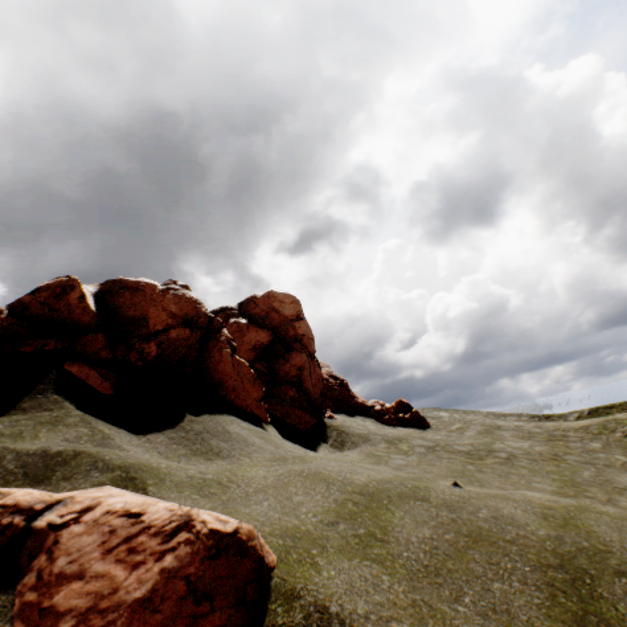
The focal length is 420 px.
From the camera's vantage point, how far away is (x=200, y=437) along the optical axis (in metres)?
11.3

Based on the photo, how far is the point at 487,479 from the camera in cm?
1534

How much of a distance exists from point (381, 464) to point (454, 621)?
10120 millimetres

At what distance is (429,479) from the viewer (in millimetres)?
11134

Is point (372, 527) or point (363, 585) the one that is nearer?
point (363, 585)

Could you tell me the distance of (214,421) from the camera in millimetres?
12786

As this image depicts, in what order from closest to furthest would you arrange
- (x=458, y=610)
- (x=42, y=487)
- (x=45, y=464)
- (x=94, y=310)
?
1. (x=458, y=610)
2. (x=42, y=487)
3. (x=45, y=464)
4. (x=94, y=310)

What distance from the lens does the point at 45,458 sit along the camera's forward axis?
7.74m

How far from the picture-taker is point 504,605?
19.6ft

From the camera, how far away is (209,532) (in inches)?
190

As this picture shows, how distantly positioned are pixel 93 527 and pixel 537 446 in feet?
71.0

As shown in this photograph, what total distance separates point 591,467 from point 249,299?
767 inches

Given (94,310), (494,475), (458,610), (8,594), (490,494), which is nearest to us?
(8,594)

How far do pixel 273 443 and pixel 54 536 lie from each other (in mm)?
8044

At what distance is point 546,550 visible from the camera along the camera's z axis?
7.55m

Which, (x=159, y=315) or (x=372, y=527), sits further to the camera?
(x=159, y=315)

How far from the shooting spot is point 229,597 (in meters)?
4.40

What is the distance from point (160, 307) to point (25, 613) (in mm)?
11349

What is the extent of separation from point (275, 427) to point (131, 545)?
12.8 m

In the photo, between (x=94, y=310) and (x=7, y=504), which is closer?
(x=7, y=504)

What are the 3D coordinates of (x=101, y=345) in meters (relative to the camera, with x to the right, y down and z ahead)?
(-6.56, 1.04, 12.87)

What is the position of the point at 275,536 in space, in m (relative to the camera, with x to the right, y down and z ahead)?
(-0.55, 3.17, 6.01)

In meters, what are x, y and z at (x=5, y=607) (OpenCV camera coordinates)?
(-3.36, 3.22, 4.56)
